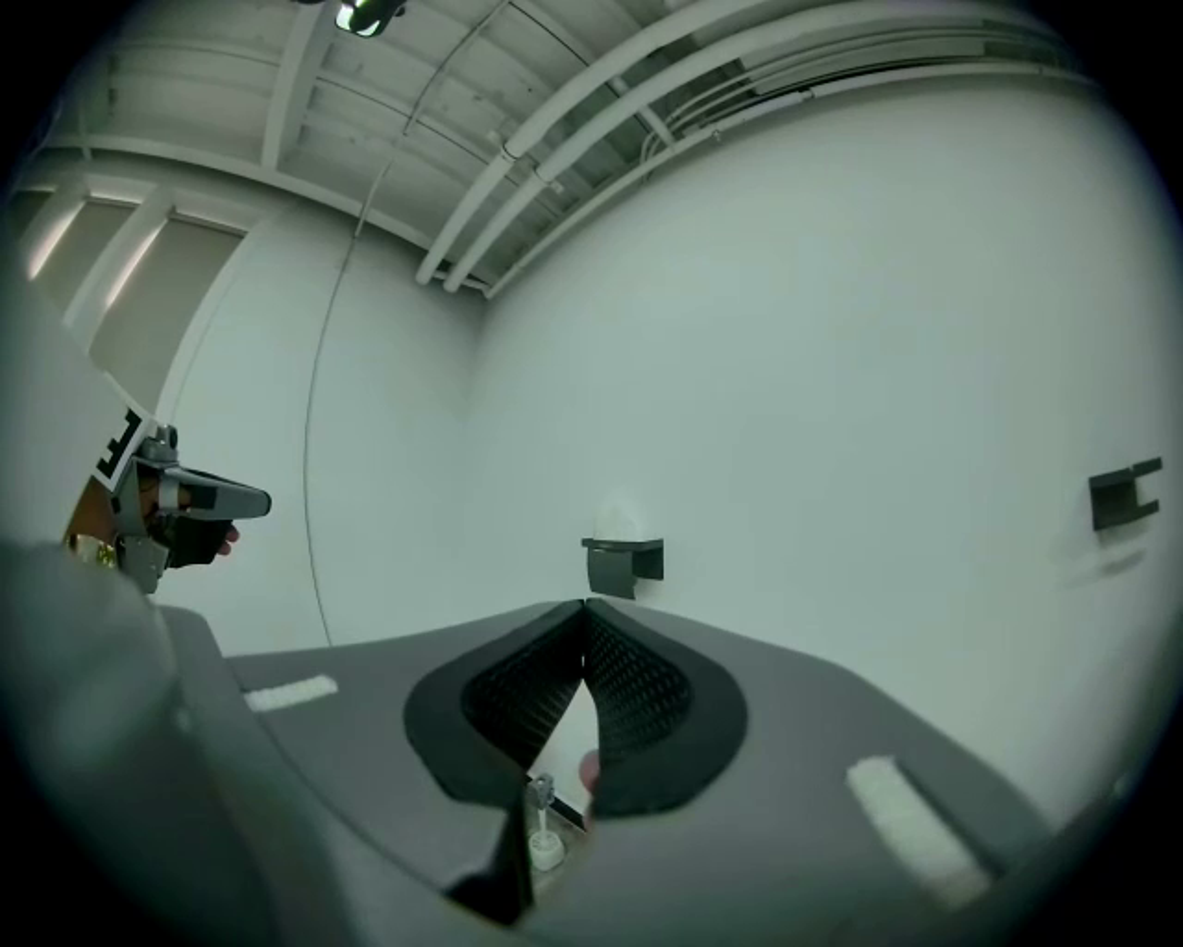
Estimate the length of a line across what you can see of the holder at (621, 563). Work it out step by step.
True span ≈ 20.3 cm
Edge pixels: (586, 568), (662, 568)
Span in pixels = 662 - 586 = 76 px
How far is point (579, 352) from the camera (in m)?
1.06
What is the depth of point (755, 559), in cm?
56.1
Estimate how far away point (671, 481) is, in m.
0.72
